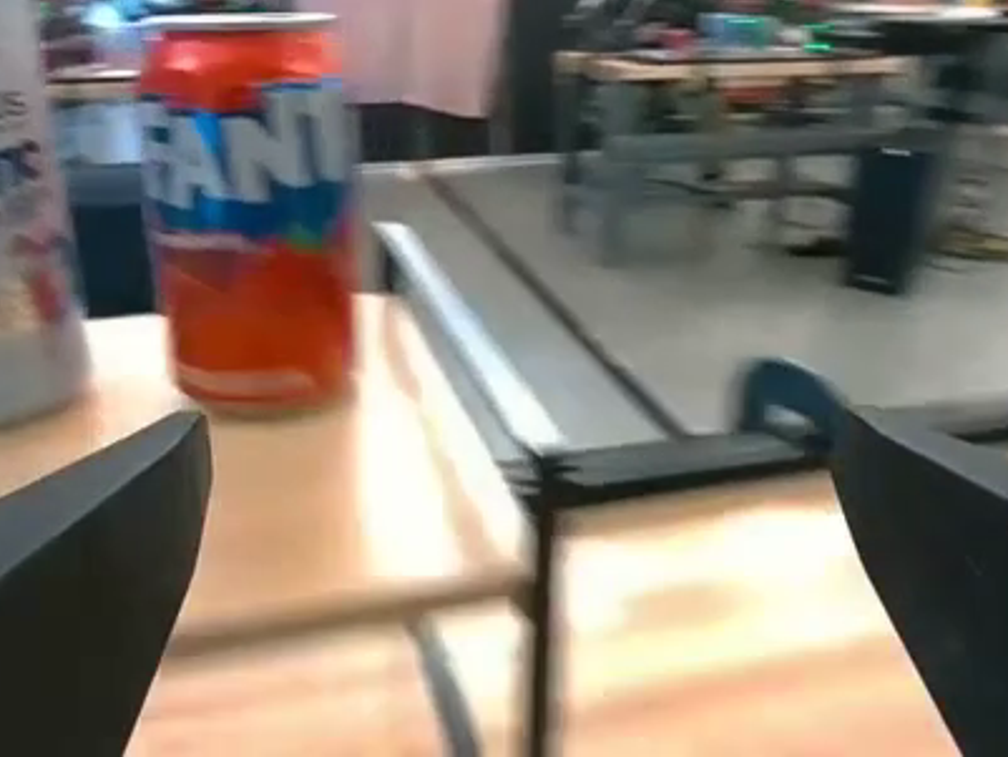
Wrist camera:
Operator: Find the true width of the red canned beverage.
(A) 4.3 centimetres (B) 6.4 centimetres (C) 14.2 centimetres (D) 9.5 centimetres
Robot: B
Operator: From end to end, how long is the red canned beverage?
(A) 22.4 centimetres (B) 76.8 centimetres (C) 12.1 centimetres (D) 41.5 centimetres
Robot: C
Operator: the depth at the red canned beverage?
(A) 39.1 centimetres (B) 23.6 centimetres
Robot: B
